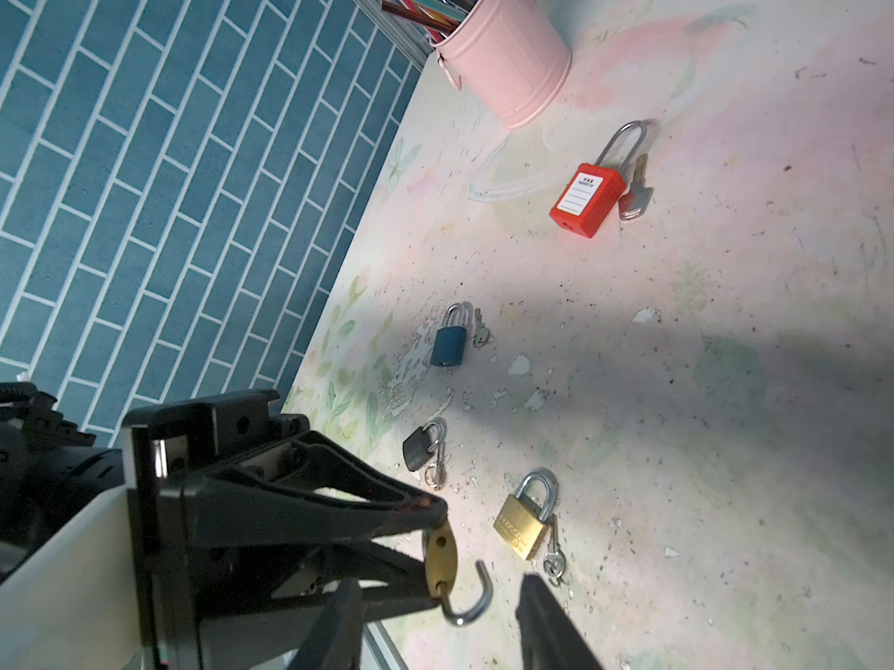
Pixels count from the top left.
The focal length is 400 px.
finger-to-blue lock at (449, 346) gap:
31 centimetres.
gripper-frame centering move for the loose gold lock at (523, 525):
6 centimetres right / 13 centimetres down.
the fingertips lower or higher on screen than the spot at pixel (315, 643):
Higher.
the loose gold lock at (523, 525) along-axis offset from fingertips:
14 centimetres.
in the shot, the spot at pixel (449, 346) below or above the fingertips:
Above.
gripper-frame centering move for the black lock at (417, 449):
1 centimetre left / 15 centimetres down.
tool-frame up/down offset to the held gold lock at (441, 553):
2 centimetres down.
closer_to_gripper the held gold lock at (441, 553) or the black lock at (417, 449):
The held gold lock.
